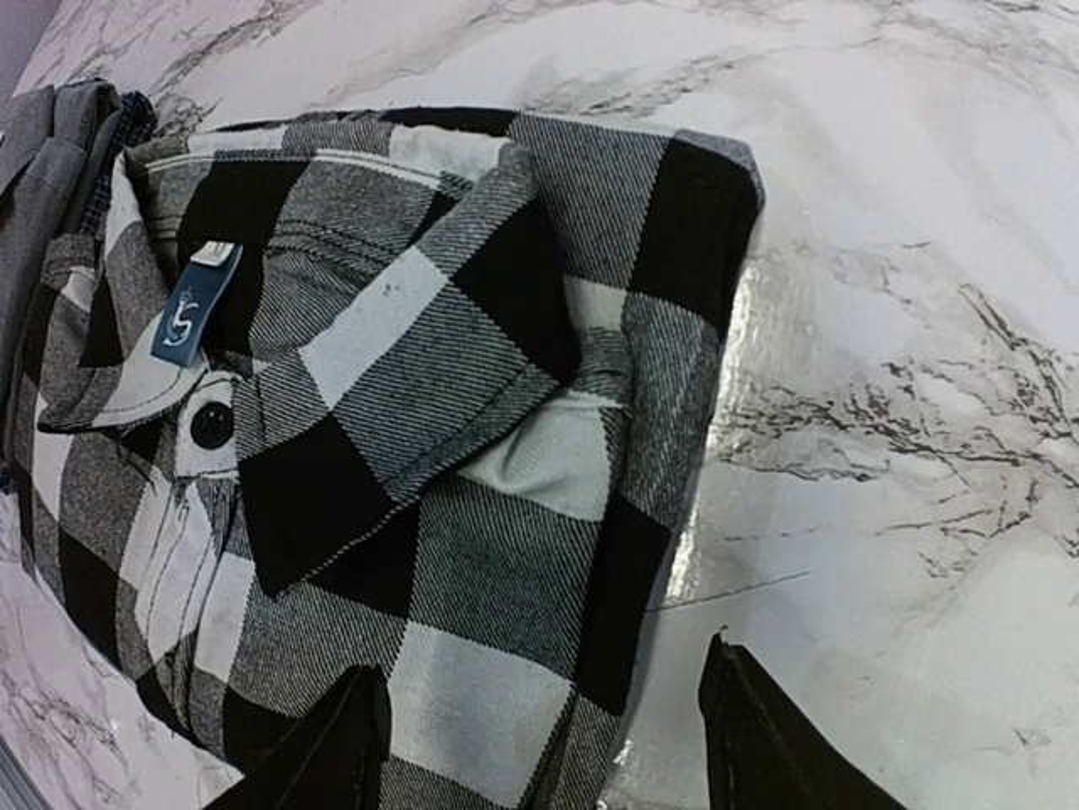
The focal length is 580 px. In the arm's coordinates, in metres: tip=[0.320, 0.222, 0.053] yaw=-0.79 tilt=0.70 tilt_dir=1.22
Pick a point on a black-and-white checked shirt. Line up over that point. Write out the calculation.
Black-and-white checked shirt: pixel (413, 468)
Spot straight below the gripper: (561, 668)
Gap right in the picture ≈ -0.024 m
Gap up in the picture ≈ 0.041 m
Picture right, in the arm's axes = (cos(yaw), sin(yaw)) = (cos(-0.79), sin(-0.79)) = (0.704, -0.710)
Picture up, in the arm's axes = (-sin(yaw), cos(yaw)) = (0.710, 0.704)
Move = gap right · picture right + gap up · picture up = -0.024 · (0.704, -0.710) + 0.041 · (0.710, 0.704) = (0.012, 0.046) m
New position = tip + move = (0.320, 0.222) + (0.012, 0.046) = (0.332, 0.268) m
Distance to move = √(0.012² + 0.046²) = 0.048 m
Lined up to begin with (within 0.02 m)? 0.048 ≥ 0.02, so no
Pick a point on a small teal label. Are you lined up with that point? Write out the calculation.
Small teal label: pixel (208, 274)
Spot straight below the gripper: (561, 668)
Gap right in the picture ≈ -0.090 m
Gap up in the picture ≈ 0.093 m
Picture right, in the arm's axes = (cos(yaw), sin(yaw)) = (cos(-0.79), sin(-0.79)) = (0.704, -0.710)
Picture up, in the arm's axes = (-sin(yaw), cos(yaw)) = (0.710, 0.704)
Move = gap right · picture right + gap up · picture up = -0.090 · (0.704, -0.710) + 0.093 · (0.710, 0.704) = (0.003, 0.129) m
New position = tip + move = (0.320, 0.222) + (0.003, 0.129) = (0.323, 0.351) m
Distance to move = √(0.003² + 0.129²) = 0.129 m
Lined up (within 0.02 m)? 0.129 ≥ 0.02, so no
